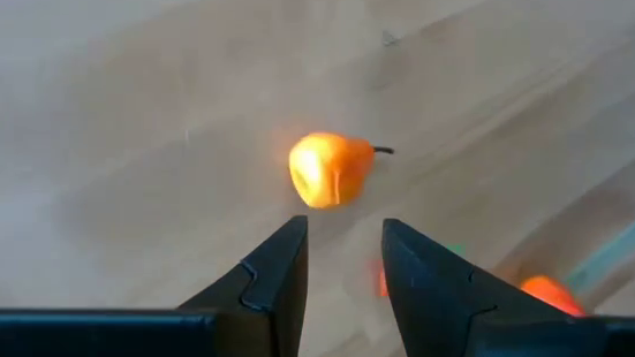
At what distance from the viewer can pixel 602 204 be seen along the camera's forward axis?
0.25 metres

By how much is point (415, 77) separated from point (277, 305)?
14.8 centimetres

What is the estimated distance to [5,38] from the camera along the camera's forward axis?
11.9cm

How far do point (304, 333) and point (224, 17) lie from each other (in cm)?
14.5

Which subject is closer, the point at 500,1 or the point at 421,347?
the point at 421,347

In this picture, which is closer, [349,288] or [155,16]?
[155,16]

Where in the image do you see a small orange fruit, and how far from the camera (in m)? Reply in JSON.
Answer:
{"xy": [330, 171], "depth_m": 0.140}

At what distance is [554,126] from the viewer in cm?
22.1

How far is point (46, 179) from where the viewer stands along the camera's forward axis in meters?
0.13

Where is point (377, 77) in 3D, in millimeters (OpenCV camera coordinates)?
(28, -47, 173)

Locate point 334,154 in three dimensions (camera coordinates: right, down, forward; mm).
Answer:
(6, -9, 141)

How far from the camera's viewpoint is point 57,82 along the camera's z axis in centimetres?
12.6

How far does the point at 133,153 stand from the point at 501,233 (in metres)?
0.20

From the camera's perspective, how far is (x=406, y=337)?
89 mm

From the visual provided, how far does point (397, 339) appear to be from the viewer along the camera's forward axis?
0.661 ft

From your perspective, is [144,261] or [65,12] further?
[144,261]

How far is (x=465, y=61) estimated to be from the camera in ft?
0.62

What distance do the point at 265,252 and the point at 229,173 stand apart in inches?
3.14
